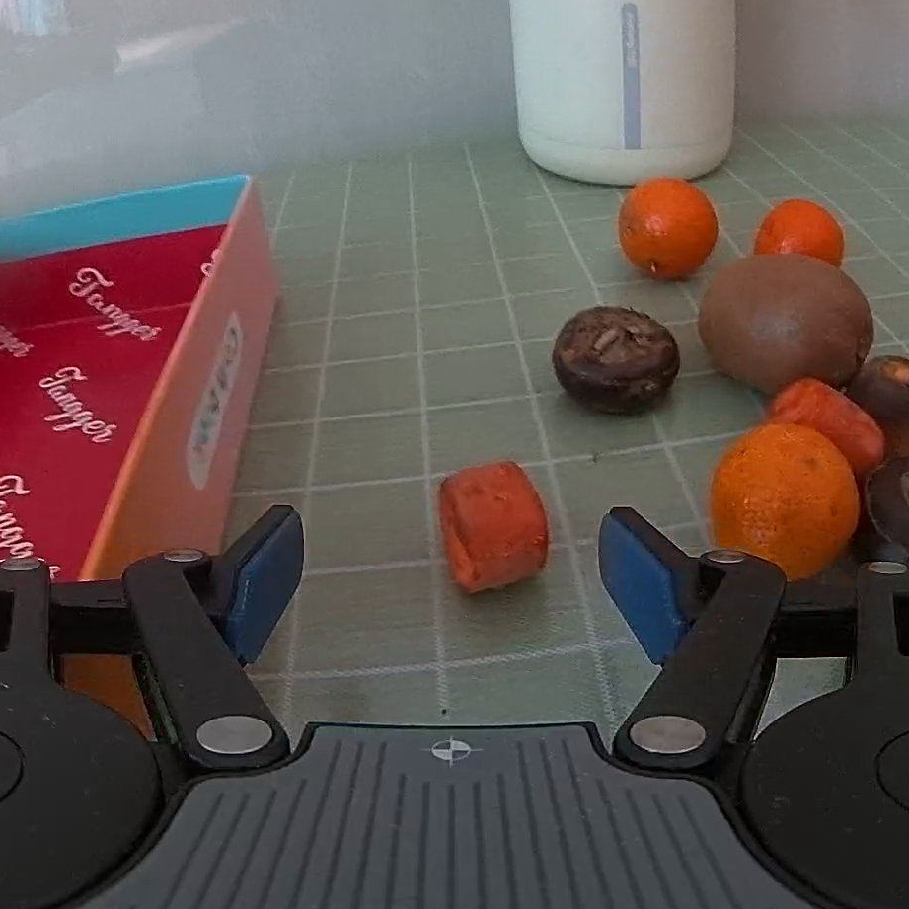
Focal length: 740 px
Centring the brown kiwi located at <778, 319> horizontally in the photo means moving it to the left.
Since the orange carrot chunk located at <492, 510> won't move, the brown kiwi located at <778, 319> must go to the left in the image to meet it.
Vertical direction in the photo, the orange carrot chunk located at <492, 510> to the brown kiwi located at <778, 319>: up.
